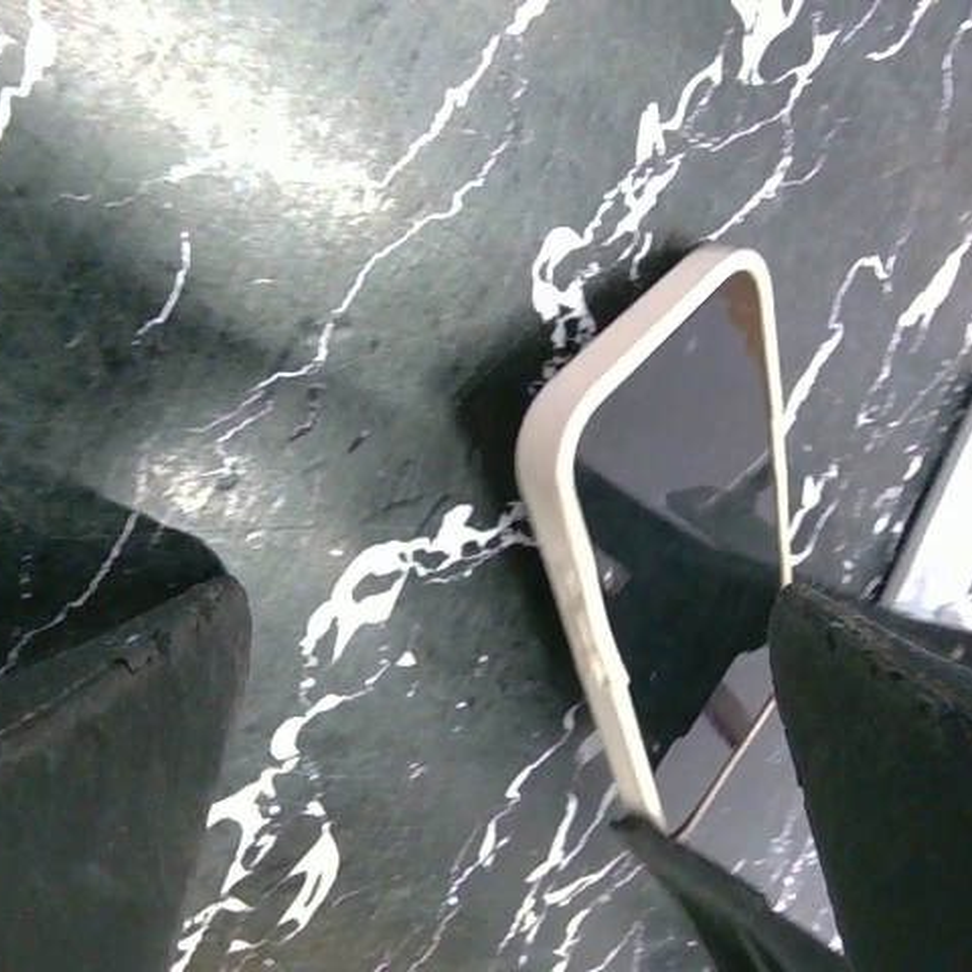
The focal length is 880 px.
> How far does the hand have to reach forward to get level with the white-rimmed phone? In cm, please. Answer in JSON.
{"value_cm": 4.2}
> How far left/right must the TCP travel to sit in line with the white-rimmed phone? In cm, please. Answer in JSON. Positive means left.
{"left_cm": -3.0}
